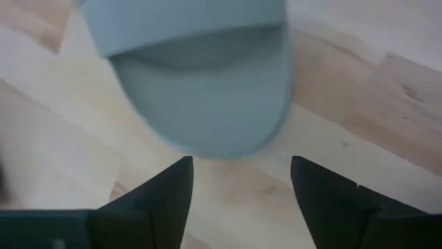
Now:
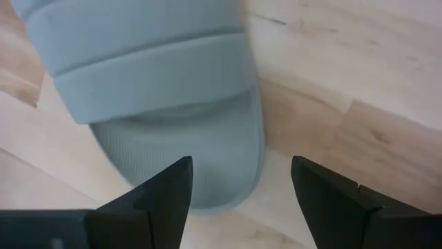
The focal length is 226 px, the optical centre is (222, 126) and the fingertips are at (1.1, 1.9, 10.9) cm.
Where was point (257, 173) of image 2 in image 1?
[277, 126]
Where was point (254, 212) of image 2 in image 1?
[268, 166]
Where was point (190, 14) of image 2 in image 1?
out of view
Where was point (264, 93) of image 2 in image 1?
[293, 43]
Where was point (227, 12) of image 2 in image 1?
out of view
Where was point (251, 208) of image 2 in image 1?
[265, 161]
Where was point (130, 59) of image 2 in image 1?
out of view
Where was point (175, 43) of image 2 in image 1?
out of view
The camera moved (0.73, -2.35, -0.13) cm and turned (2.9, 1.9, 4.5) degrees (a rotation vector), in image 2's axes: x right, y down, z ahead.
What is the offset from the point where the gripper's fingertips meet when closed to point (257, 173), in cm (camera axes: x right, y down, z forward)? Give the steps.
Same point in image 1: (277, 126)
Lens distortion: small
Corrected for the turn = (277, 126) rotated by (-2.9, -1.9, -4.5) degrees = (269, 133)
Disparity in y = 133 - 173 = -40 px
Pixels from centre = 133 - 126 = 7 px
Depth = (focal length * move down - pixels from centre * move ahead) / disparity = (226 * (-2.35) - 7 * (-0.13)) / (-40) = (-531.1 - (-0.91)) / (-40) = -530.19 / (-40) = 13.3 cm
Right of the camera = (x - centre x) * depth / focal length = (257 - 222) * 13.3 / 226 = 2.1 cm
Down from the camera = (y - centre y) * depth / focal length = (173 - 126) * 13.3 / 226 = 2.8 cm
Offset = (right, down, depth) - fingertips = (2.1, 2.8, 13.3) - (1.1, 1.9, 10.9) = (1.0, 0.9, 2.4) cm
Is that point where the fingertips would close? no
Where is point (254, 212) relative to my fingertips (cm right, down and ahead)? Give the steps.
Same point in image 1: (268, 166)
Lens distortion: small
Corrected for the turn = (268, 166) rotated by (-2.9, -1.9, -4.5) degrees = (264, 174)
Disparity in y = 174 - 212 = -38 px
Pixels from centre = 174 - 126 = 48 px
Depth = (focal length * move down - pixels from centre * move ahead) / disparity = (226 * (-2.35) - 48 * (-0.13)) / (-38) = (-531.1 - (-6.24)) / (-38) = -524.86 / (-38) = 13.8 cm
Right of the camera = (x - centre x) * depth / focal length = (254 - 222) * 13.8 / 226 = 2.0 cm
Down from the camera = (y - centre y) * depth / focal length = (212 - 126) * 13.8 / 226 = 5.3 cm
Offset = (right, down, depth) - fingertips = (2.0, 5.3, 13.8) - (1.1, 1.9, 10.9) = (0.9, 3.4, 2.9) cm
Is that point where the fingertips would close? no
